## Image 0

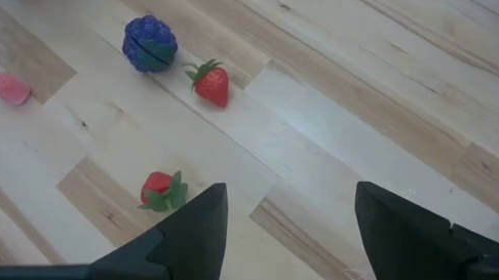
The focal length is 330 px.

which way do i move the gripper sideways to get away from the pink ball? right
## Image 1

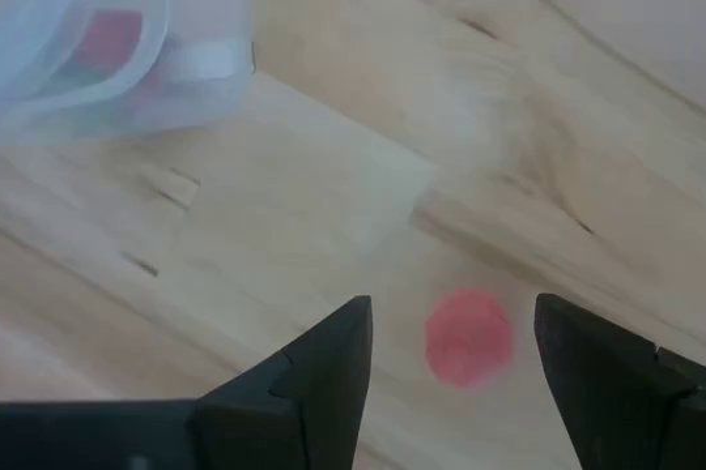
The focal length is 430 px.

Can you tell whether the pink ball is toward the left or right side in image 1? right
